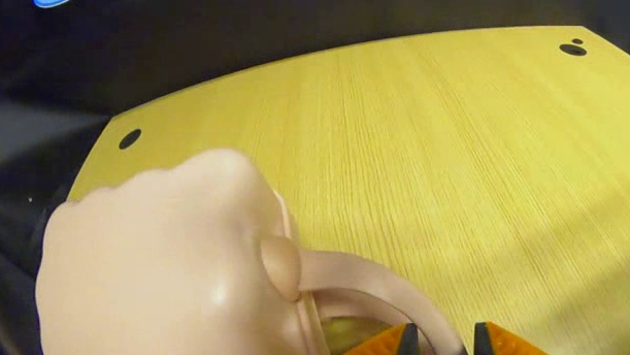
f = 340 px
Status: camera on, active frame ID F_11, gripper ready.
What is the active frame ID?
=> The active frame ID is F_11.
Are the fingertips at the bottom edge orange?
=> Yes, the fingertips are orange.
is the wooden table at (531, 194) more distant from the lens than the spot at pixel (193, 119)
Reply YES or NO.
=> NO.
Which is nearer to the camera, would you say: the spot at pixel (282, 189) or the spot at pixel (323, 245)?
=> spot at pixel (323, 245)
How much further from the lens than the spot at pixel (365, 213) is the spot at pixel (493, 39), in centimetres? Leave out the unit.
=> 18.9
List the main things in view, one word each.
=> Table, container, gripper
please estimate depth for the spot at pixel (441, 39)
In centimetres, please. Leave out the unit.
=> 54.4
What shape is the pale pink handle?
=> The handle is a curved arc.
